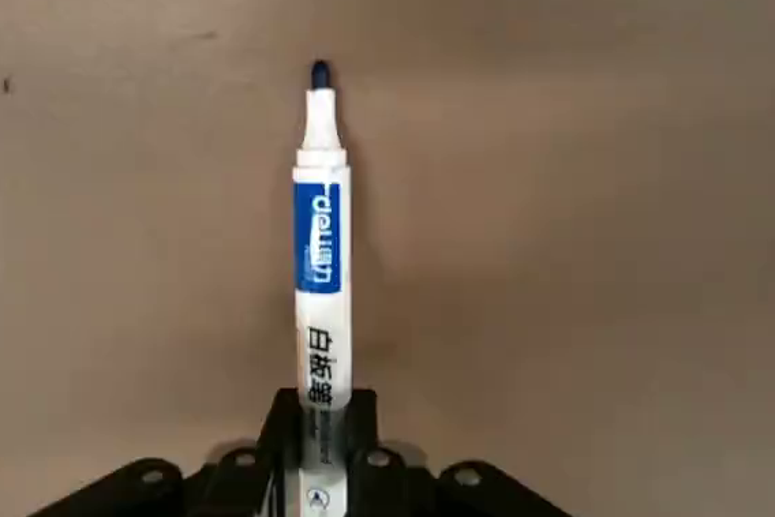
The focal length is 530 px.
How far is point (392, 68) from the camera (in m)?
0.132
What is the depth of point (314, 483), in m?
0.142
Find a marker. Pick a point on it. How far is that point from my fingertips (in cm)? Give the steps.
Where the fingertips would meet: at (327, 418), depth ~ 15.6 cm
Marker: at (321, 173), depth ~ 12.8 cm
Ahead = object depth - fingertip depth = 12.8 - 15.6 = -2.8 cm
Right of the fingertips ~ 0.0 cm
Down from the fingertips ~ -6.8 cm
Total distance = sqrt(ahead**2 + right**2 + down**2) = sqrt((-2.8)**2 + 0.0**2 + (-6.8)**2) = 7.4 cm
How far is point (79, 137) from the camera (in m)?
0.144
